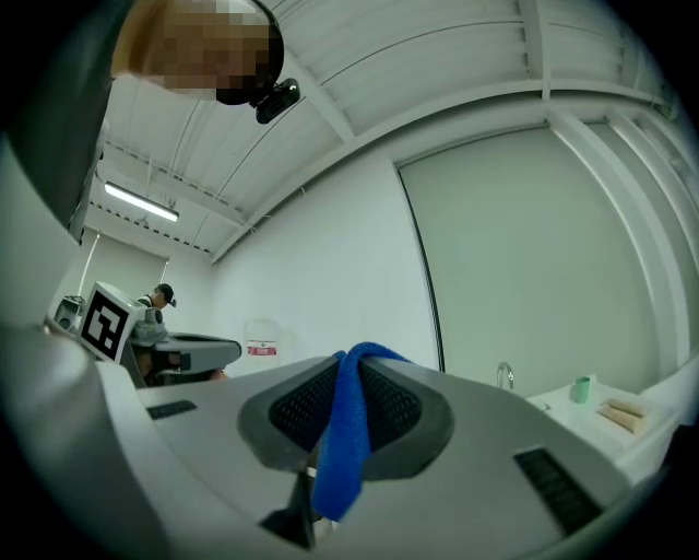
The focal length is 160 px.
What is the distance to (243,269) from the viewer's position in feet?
7.115

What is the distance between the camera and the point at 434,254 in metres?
0.980

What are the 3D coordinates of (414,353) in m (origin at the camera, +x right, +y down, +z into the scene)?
(0.314, 0.373, 0.723)

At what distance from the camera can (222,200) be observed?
1.888m

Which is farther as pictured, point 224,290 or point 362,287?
point 224,290

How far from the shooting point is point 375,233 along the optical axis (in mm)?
1065

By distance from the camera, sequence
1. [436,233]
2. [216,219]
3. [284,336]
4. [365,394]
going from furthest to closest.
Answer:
[216,219]
[284,336]
[436,233]
[365,394]

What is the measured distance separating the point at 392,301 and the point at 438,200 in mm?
821

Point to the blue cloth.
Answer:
[343,439]

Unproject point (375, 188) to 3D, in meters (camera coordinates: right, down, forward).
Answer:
(0.199, -0.676, 1.180)

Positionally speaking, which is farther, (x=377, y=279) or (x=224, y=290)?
(x=224, y=290)

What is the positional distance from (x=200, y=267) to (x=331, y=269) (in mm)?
3658

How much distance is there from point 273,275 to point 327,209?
2.816 feet

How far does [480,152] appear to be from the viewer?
3.073ft

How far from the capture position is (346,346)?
94.3 centimetres

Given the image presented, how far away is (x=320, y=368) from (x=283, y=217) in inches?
81.78

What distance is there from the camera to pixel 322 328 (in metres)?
1.084

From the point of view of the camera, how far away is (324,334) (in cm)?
106.2
